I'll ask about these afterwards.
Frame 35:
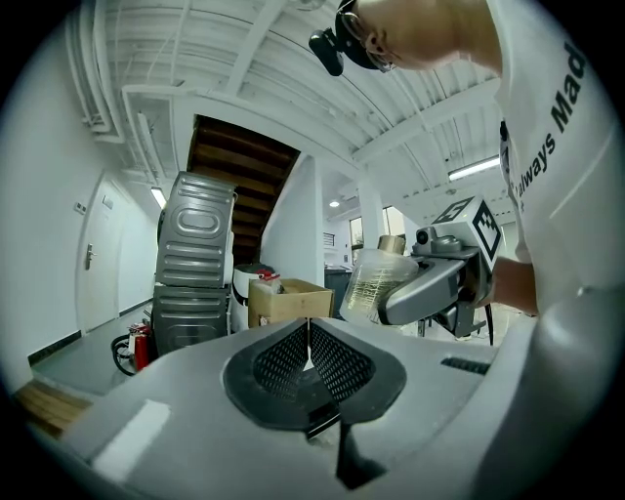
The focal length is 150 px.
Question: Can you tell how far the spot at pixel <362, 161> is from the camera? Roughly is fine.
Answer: 6 feet

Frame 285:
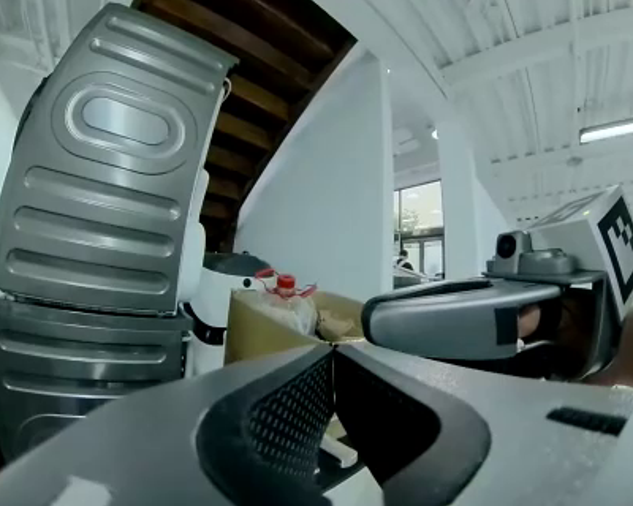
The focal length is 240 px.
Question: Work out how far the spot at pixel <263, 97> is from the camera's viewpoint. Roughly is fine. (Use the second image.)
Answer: 5 feet

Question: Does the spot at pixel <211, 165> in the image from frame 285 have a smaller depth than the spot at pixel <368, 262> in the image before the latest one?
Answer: No

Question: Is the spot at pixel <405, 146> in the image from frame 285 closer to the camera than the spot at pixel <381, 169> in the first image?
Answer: No

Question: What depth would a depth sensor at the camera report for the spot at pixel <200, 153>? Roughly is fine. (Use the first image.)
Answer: 4 feet

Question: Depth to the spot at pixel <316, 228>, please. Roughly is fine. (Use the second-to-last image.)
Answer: 5 feet

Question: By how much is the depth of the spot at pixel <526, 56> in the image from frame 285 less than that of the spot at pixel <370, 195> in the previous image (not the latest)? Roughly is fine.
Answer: 3 feet

